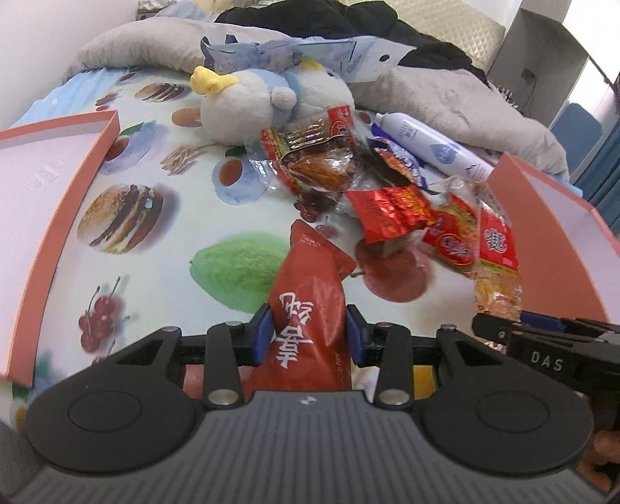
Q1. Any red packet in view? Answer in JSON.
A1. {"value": true}

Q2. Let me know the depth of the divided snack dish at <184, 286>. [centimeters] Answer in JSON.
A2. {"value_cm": null}

